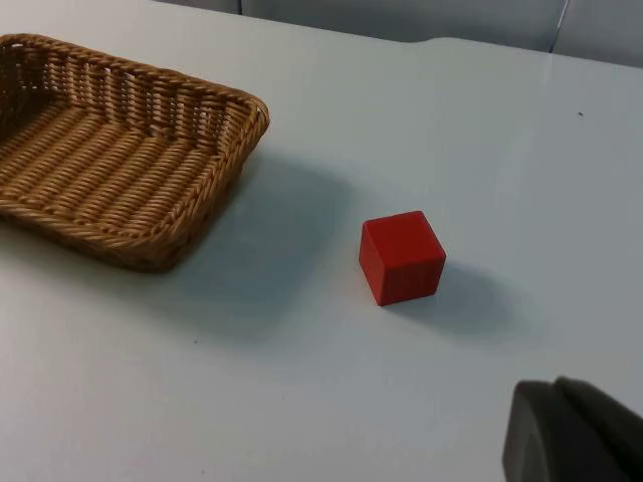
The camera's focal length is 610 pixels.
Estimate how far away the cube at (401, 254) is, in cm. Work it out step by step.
Physical span ≈ 6.9 cm
Endpoints: (393, 215), (411, 300)
Span in the image = √((411 - 393)² + (300 - 215)²) = 87 px
Depth = focal length · physical span / span in the image = 610 · 6.9 / 87 = 48.4 cm
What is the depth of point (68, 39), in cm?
72.5
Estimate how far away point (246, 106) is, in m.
0.546
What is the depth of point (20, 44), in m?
0.593
